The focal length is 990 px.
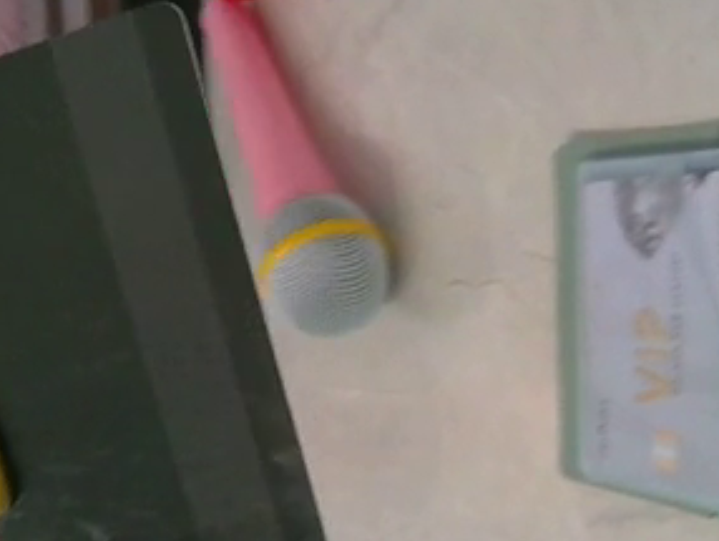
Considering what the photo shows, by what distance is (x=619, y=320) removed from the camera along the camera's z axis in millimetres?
282

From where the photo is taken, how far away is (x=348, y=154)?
41.3 centimetres

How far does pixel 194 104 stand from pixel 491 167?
0.723 feet

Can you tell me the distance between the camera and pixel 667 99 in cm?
27.6

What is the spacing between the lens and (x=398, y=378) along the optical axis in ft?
1.300

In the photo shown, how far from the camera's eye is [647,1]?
10.98 inches

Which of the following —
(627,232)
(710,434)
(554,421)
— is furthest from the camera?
(554,421)

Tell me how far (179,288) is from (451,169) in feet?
0.770

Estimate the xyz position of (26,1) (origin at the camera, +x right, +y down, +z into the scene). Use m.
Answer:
(-0.208, -0.167, 0.635)

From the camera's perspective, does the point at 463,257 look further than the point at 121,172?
Yes

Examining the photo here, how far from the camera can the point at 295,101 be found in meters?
0.442

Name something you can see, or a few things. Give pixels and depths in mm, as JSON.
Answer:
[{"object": "pale card marked VIP", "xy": [667, 361], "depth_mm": 268}, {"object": "pink toy microphone", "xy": [292, 189], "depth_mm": 390}]

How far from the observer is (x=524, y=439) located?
0.335 metres

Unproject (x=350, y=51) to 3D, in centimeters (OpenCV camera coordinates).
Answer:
(-0.4, -8.6, 40.4)

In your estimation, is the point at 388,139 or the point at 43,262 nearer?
the point at 43,262

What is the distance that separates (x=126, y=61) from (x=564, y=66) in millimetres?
203

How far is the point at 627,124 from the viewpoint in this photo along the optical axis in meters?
0.287

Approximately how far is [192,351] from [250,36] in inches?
13.29
